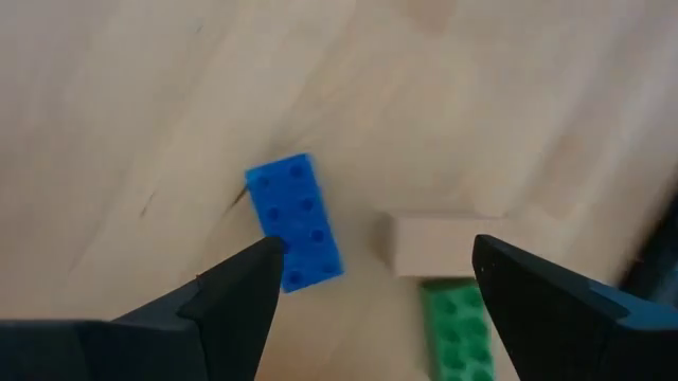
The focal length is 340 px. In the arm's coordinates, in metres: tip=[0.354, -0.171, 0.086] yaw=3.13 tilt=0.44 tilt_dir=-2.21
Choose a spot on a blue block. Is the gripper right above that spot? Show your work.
Blue block: pixel (295, 223)
Going straight down, the gripper lands at: (330, 233)
Offset right in the image ≈ -0.017 m
Offset up in the image ≈ 0.005 m
Image right, in the arm's axes = (cos(yaw), sin(yaw)) = (cos(3.13), sin(3.13)) = (-1.000, 0.012)
Image up, in the arm's axes = (-sin(yaw), cos(yaw)) = (-0.012, -1.000)
Move = offset right × image right + offset up × image up = -0.017 × (-1.000, 0.012) + 0.005 × (-0.012, -1.000) = (0.017, -0.005) m
Target = tip + move = (0.354, -0.171) + (0.017, -0.005) = (0.371, -0.176) m
Distance to move = √(0.017² + (-0.005)²) = 0.018 m
Lined up (within 0.02 m)? 0.018 < 0.02, so yes
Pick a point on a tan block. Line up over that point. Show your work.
Tan block: pixel (440, 246)
Going straight down, the gripper lands at: (330, 233)
Offset right in the image ≈ 0.059 m
Offset up in the image ≈ -0.009 m
Image right, in the arm's axes = (cos(yaw), sin(yaw)) = (cos(3.13), sin(3.13)) = (-1.000, 0.012)
Image up, in the arm's axes = (-sin(yaw), cos(yaw)) = (-0.012, -1.000)
Move = offset right × image right + offset up × image up = 0.059 × (-1.000, 0.012) + (-0.009) × (-0.012, -1.000) = (-0.059, 0.010) m
Target = tip + move = (0.354, -0.171) + (-0.059, 0.010) = (0.295, -0.161) m
Distance to move = √((-0.059)² + 0.010²) = 0.060 m
Lined up to begin with (within 0.02 m)? 0.060 ≥ 0.02, so no
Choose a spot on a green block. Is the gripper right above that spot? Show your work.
Green block: pixel (458, 328)
Going straight down, the gripper lands at: (330, 233)
Offset right in the image ≈ 0.077 m
Offset up in the image ≈ -0.058 m
Image right, in the arm's axes = (cos(yaw), sin(yaw)) = (cos(3.13), sin(3.13)) = (-1.000, 0.012)
Image up, in the arm's axes = (-sin(yaw), cos(yaw)) = (-0.012, -1.000)
Move = offset right × image right + offset up × image up = 0.077 × (-1.000, 0.012) + (-0.058) × (-0.012, -1.000) = (-0.076, 0.059) m
Target = tip + move = (0.354, -0.171) + (-0.076, 0.059) = (0.278, -0.112) m
Distance to move = √((-0.076)² + 0.059²) = 0.096 m
Lined up (within 0.02 m)? 0.096 ≥ 0.02, so no
